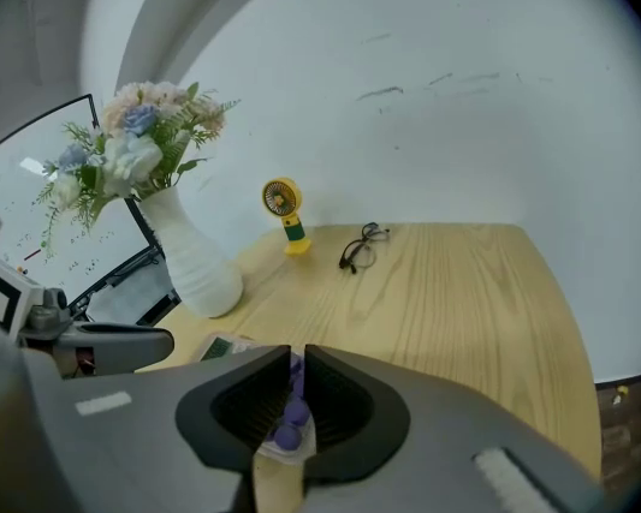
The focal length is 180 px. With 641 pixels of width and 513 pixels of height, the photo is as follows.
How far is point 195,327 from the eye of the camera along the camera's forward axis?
0.236 meters

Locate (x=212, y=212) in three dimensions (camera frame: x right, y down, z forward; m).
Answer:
(-0.425, -0.179, 0.631)

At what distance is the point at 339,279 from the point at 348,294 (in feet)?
0.118

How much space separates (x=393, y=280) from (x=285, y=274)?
172 millimetres

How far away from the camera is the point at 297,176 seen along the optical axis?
39.6cm

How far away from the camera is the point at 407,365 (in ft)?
0.453

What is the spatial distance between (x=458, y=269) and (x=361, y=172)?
0.239m

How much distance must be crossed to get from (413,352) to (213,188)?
2.269ft

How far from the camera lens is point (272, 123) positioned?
1.112ft

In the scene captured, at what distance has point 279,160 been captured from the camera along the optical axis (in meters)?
0.390

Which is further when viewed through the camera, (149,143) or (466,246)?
(466,246)

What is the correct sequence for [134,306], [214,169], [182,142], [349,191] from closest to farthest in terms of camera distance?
[182,142], [349,191], [214,169], [134,306]

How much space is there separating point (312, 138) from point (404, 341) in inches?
14.77

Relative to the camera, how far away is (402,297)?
0.669ft

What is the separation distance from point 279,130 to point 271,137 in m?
0.030

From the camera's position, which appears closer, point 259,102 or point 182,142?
point 182,142

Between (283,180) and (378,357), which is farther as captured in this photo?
(283,180)

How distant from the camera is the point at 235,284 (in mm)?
248

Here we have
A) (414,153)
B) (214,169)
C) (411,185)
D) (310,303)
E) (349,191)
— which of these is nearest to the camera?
(310,303)

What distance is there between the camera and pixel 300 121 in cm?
31.7

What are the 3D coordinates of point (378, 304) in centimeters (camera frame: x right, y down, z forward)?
(6.7, 5.5, 20.4)

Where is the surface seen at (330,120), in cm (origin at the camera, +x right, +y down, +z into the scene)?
(2.4, -25.5, 29.6)

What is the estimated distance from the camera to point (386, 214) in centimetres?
36.1
